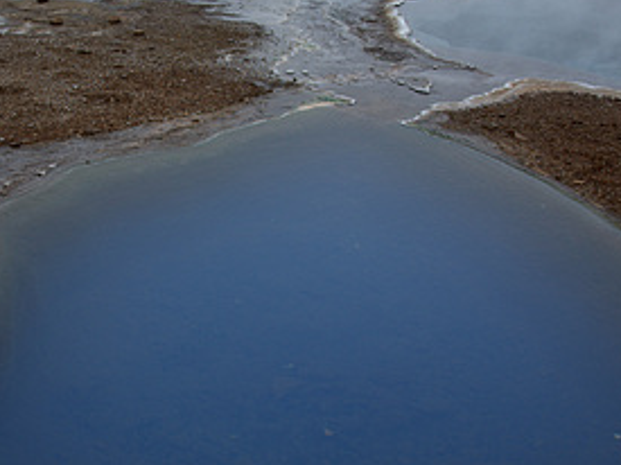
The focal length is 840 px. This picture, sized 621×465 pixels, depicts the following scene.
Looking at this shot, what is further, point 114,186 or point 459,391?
point 114,186

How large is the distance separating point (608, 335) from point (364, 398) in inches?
65.9

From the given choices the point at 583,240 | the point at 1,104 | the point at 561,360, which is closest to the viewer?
the point at 561,360

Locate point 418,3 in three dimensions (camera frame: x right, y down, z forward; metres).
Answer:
(1.67, -3.59, 13.16)

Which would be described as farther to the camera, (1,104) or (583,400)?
(1,104)

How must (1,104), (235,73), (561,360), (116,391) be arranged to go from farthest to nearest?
(235,73) > (1,104) > (561,360) > (116,391)

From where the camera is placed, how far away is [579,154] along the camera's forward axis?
7311mm

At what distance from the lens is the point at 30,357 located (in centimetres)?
422

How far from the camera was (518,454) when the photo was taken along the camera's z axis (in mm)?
4008

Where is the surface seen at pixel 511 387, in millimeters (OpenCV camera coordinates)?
(988, 766, 4440)

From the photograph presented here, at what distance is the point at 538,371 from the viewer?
4.60m

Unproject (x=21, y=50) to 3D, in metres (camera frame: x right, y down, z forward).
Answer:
(-3.15, -1.98, 8.70)

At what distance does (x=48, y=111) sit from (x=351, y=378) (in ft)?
13.6

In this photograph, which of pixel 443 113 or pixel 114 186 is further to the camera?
pixel 443 113

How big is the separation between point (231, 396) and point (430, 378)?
1034mm

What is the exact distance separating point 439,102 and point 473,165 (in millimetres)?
1598

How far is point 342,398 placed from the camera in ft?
13.6

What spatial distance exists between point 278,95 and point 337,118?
30.4 inches

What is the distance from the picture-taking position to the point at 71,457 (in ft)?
11.8

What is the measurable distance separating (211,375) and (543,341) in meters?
1.89

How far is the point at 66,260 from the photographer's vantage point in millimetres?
5091

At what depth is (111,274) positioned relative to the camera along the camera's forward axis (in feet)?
16.4

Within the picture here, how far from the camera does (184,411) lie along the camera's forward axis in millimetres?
3925
